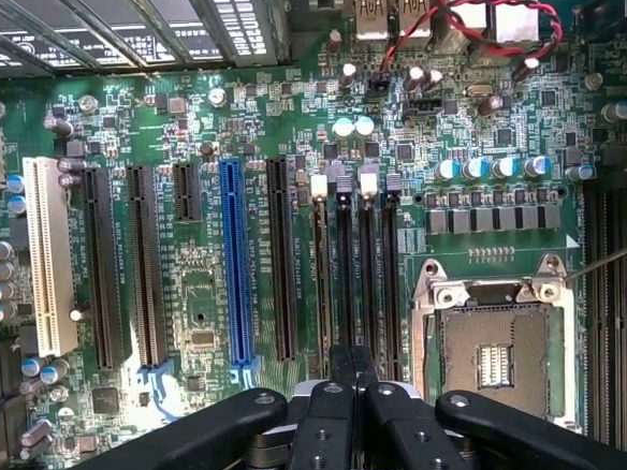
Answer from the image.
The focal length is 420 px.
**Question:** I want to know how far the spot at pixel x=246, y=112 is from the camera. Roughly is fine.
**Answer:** 19 cm.

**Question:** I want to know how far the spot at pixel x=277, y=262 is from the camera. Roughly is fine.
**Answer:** 19 cm.

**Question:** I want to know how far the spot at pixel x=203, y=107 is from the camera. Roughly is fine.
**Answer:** 19 cm.

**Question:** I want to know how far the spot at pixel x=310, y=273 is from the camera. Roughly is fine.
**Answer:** 20 cm.

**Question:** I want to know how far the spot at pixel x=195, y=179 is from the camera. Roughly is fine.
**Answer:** 19 cm.

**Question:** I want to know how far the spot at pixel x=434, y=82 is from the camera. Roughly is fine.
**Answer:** 18 cm.

